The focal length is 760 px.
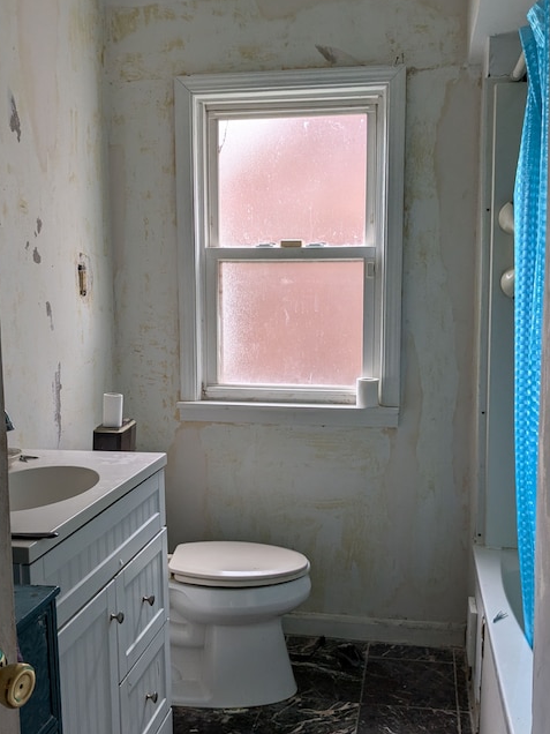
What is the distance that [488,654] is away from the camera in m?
2.02

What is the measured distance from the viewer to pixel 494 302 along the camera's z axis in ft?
7.97

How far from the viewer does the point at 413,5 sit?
257 cm

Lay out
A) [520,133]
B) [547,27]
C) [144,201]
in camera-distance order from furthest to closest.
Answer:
[144,201] > [520,133] > [547,27]

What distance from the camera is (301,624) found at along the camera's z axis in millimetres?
2873

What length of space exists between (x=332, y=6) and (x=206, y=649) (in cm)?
219

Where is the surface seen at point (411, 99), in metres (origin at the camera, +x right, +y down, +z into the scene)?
(0.46, -0.91, 2.61)

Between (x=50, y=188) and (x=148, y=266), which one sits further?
(x=148, y=266)

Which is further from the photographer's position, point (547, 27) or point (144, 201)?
point (144, 201)

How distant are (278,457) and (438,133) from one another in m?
1.28

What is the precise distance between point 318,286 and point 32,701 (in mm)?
1873

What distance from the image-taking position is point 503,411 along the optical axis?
247 centimetres

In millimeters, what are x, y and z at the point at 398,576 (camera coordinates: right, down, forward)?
(455, 771, 2800)

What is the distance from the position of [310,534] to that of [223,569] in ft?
1.75

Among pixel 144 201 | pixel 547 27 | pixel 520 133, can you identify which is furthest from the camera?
pixel 144 201

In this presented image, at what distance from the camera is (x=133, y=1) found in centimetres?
275

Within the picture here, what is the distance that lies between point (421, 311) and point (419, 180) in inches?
17.6

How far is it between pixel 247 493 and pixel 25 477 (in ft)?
3.58

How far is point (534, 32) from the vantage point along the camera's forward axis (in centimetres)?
163

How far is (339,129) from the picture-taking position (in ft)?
9.06

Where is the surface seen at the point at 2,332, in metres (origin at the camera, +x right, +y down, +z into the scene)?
(-0.76, -0.10, 2.15)

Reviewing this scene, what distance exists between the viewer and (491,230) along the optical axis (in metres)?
2.45

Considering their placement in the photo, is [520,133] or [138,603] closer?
[138,603]
